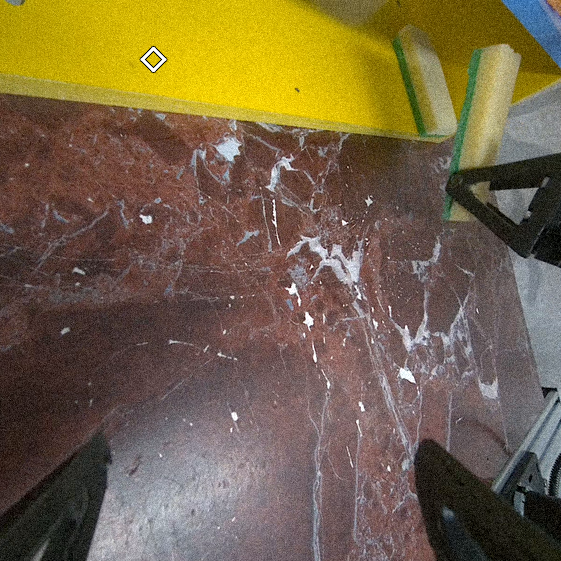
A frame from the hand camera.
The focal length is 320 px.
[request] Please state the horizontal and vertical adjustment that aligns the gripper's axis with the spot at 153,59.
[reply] Left by 2.2 inches and up by 4.4 inches
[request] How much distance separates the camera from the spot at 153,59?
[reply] About 6.9 inches
